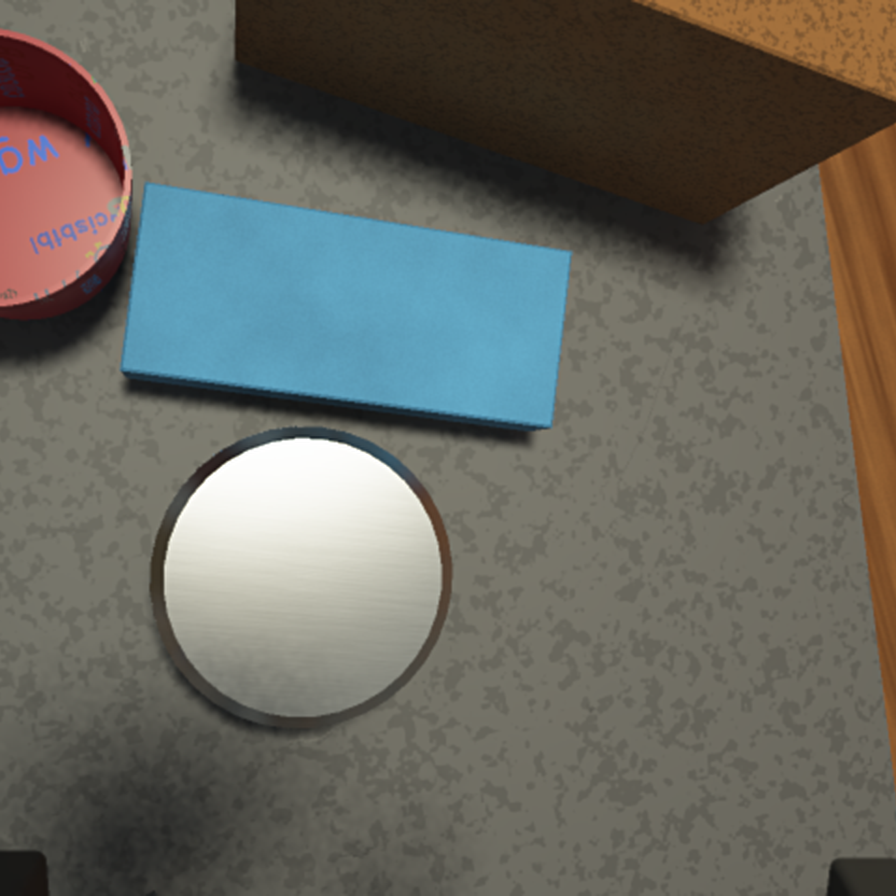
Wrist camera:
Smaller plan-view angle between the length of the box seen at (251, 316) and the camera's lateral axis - 7 degrees
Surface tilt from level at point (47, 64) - 86 degrees
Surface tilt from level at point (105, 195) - 0 degrees
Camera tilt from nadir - 11 degrees
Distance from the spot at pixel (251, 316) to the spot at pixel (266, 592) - 0.08 metres
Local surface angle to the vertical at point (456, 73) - 0 degrees
